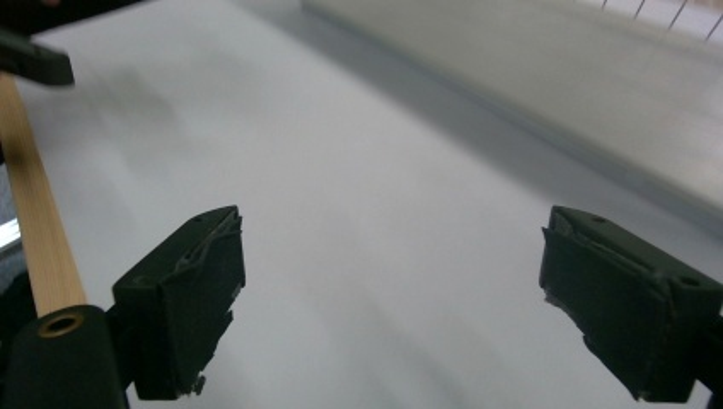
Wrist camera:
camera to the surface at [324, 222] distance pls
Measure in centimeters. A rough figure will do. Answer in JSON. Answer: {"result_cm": 21}
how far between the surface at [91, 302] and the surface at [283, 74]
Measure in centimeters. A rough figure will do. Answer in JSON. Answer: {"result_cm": 21}
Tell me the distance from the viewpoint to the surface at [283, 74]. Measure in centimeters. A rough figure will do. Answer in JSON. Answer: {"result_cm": 31}
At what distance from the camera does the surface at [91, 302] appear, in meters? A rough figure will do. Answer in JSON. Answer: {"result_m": 0.20}
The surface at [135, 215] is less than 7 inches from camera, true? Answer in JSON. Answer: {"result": false}
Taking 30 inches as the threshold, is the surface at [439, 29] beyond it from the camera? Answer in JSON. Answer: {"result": false}
